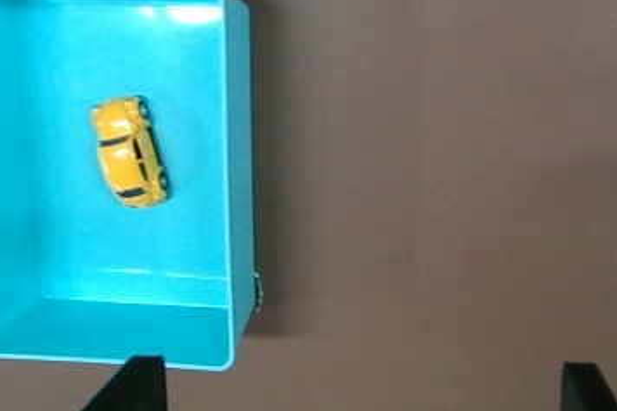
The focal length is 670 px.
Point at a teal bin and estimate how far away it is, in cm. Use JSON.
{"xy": [68, 276], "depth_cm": 67.4}
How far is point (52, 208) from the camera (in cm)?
66.0
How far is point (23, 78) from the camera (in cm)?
63.2
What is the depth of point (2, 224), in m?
0.618
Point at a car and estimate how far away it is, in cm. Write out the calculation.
Pixel: (134, 172)
Edges: (114, 98), (143, 207)
Apparent size = sqrt((143 - 114)**2 + (207 - 98)**2) = 113 px
Physical size ~ 10.4 cm
Distance from the camera = focal length * physical size / apparent size = 670 * 10.4 / 113 = 61.7 cm
